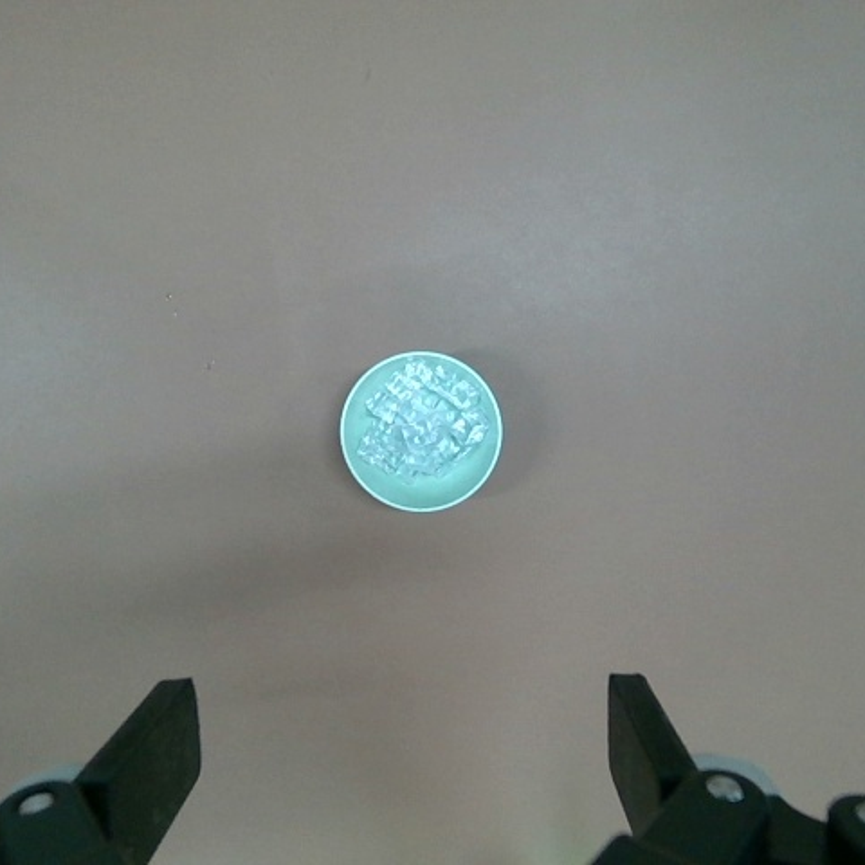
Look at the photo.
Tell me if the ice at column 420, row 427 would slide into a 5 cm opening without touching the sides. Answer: no
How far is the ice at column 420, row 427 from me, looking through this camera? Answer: It's 601 mm away.
